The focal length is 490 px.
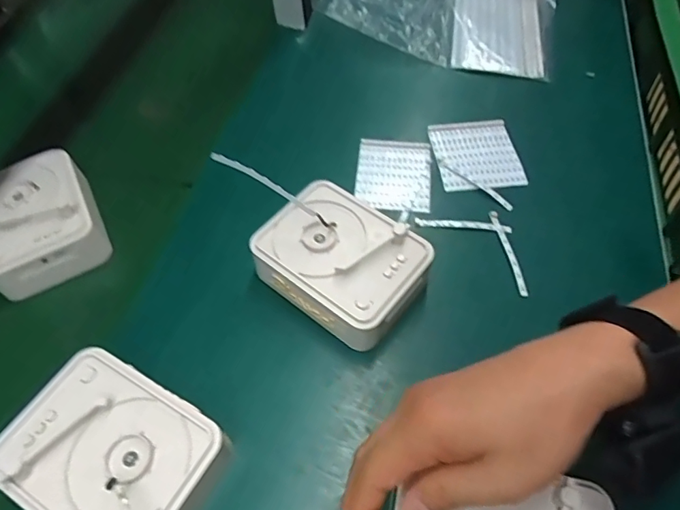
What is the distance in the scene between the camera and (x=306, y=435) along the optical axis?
1.162ft

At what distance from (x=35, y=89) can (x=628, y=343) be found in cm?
86.9

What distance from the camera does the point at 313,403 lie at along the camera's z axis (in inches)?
14.40

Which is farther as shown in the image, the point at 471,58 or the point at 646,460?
the point at 471,58

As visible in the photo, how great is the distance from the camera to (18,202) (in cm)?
44.3

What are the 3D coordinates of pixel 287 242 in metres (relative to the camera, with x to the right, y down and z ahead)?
(-0.043, -0.010, 0.393)

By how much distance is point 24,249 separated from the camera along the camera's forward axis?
1.351 feet

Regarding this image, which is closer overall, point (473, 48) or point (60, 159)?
point (60, 159)

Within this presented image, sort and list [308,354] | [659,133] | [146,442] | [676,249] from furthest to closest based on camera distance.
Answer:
[659,133] → [676,249] → [308,354] → [146,442]

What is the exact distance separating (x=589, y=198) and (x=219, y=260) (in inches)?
15.07

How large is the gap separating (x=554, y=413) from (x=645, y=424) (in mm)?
65

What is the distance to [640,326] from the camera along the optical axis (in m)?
0.26

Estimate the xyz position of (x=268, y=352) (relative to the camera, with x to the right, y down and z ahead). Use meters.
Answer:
(-0.058, 0.078, 0.393)

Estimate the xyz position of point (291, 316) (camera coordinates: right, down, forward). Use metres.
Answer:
(-0.041, 0.051, 0.407)

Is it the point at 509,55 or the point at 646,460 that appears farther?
the point at 509,55

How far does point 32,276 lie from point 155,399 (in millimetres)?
187

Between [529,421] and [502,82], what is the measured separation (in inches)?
17.65

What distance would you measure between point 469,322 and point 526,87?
316 millimetres

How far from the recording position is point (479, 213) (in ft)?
1.50

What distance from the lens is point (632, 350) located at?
248 mm

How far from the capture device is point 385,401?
0.36m

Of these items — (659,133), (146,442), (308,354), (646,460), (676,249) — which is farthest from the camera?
(659,133)

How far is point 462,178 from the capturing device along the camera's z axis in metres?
0.48
